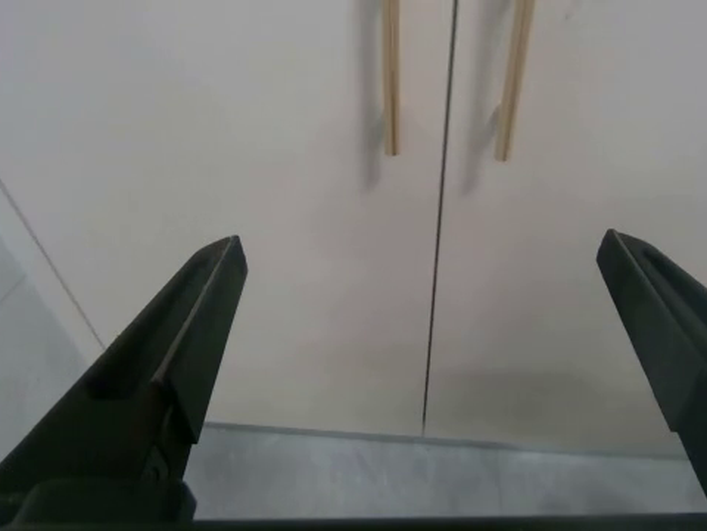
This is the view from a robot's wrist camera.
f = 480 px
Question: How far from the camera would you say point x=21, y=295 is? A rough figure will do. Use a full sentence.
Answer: The camera sees point x=21, y=295 at a depth of 52 centimetres.

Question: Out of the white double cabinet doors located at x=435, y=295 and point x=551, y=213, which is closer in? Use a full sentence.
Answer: Of the white double cabinet doors located at x=435, y=295 and point x=551, y=213, the shallower in depth is point x=551, y=213.

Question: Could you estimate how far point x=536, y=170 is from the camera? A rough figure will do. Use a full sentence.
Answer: Point x=536, y=170 appears at a camera distance of 35 centimetres.

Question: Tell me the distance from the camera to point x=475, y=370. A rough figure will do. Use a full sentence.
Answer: The image puts point x=475, y=370 at a depth of 54 centimetres.

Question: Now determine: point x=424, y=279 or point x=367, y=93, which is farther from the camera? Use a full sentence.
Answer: Of point x=424, y=279 and point x=367, y=93, the more distant from the viewpoint is point x=424, y=279.

